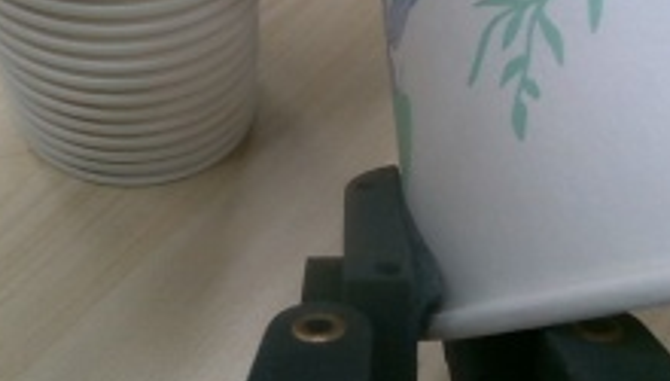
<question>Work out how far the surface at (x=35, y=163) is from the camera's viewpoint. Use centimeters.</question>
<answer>Approximately 19.4 centimeters.</answer>
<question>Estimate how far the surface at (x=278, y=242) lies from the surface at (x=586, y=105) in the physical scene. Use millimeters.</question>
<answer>Approximately 125 millimeters.</answer>
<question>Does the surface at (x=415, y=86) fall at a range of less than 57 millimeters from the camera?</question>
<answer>Nope.</answer>
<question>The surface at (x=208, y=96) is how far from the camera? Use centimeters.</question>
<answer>Approximately 18.1 centimeters.</answer>
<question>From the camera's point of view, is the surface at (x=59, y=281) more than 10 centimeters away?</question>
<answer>Yep.</answer>
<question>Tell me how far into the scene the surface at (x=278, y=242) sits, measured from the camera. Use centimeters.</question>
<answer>Approximately 18.8 centimeters.</answer>
